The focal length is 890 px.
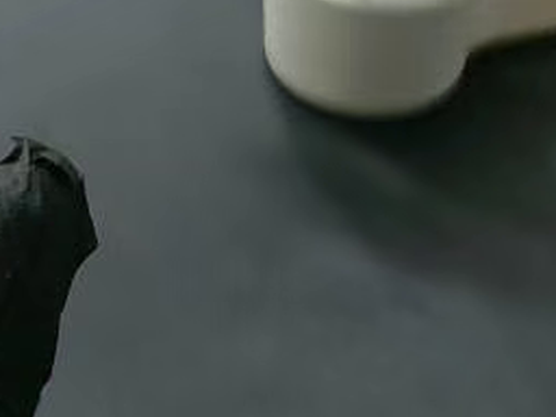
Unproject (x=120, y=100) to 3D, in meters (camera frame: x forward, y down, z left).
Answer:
(0.219, -0.027, 0.039)

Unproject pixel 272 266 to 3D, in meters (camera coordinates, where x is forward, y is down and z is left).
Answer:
(0.185, 0.011, 0.001)

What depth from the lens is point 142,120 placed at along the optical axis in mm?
214

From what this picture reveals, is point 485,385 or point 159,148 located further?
point 159,148

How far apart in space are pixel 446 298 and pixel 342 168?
0.04 metres

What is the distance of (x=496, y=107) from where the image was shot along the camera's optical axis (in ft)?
0.72

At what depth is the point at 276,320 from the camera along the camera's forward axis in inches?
6.93

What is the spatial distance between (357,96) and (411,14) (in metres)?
0.03

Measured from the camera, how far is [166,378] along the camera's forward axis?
167 mm

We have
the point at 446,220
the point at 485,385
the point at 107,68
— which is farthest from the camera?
the point at 107,68

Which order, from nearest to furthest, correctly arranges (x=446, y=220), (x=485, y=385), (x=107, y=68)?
(x=485, y=385) → (x=446, y=220) → (x=107, y=68)

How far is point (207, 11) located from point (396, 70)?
0.243ft

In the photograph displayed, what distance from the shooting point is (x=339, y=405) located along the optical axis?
0.16 meters

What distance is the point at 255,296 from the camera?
0.18 m

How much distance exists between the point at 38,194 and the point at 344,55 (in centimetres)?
11.5

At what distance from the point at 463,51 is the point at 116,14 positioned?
0.331ft

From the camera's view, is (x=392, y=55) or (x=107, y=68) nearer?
(x=392, y=55)

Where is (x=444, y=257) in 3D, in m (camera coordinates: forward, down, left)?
(0.187, 0.010, -0.035)

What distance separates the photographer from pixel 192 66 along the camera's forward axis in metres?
0.23

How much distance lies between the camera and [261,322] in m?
0.17

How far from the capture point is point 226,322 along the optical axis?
6.90 inches

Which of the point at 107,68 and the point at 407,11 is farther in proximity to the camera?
the point at 107,68

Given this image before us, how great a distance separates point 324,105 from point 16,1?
101 millimetres
